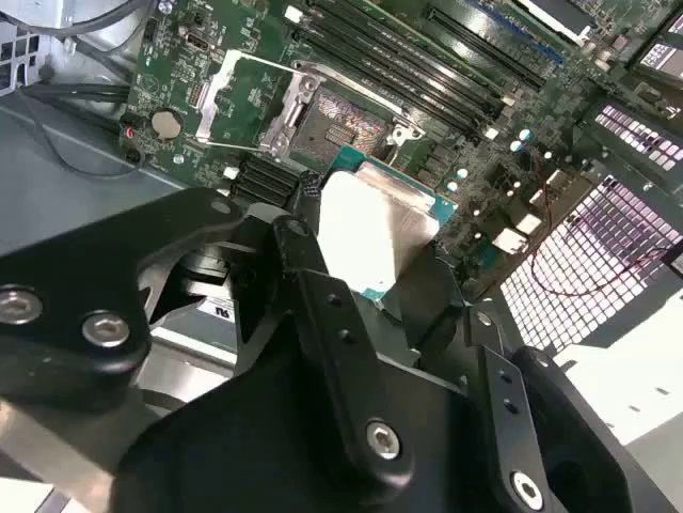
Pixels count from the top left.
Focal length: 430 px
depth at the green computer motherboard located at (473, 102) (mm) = 286
